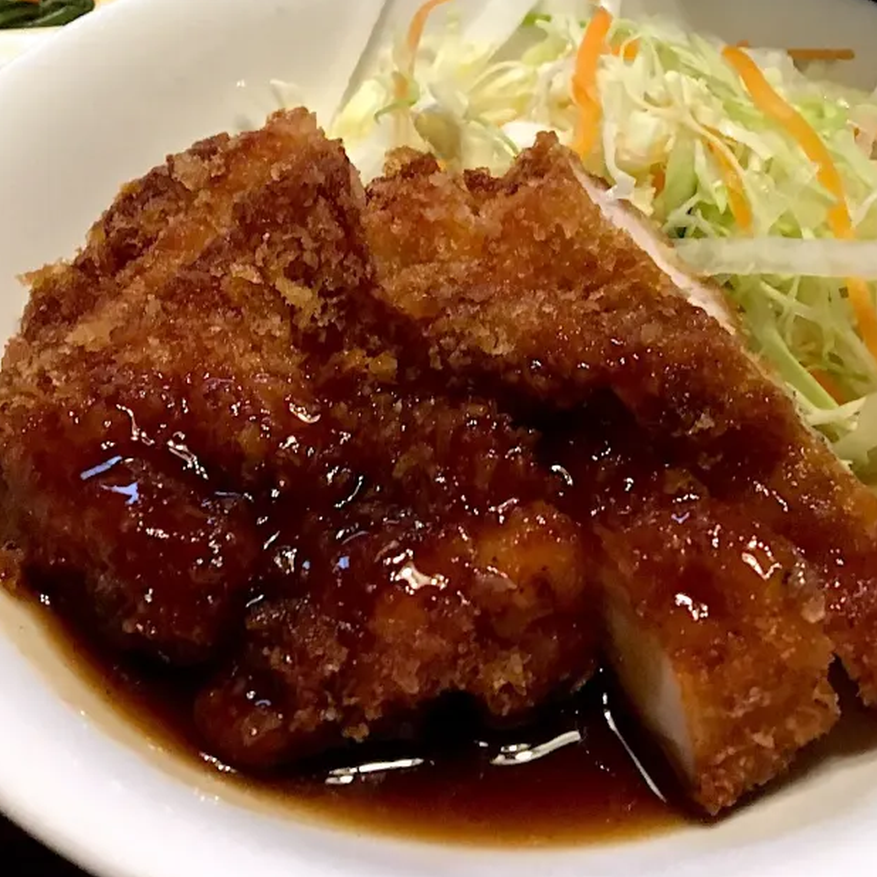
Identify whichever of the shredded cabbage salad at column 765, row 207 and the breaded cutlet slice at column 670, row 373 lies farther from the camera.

shredded cabbage salad

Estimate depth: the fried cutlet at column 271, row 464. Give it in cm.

28.6

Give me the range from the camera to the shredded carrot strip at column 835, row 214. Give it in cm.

35.0

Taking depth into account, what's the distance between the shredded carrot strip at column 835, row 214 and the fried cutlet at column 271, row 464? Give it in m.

0.117

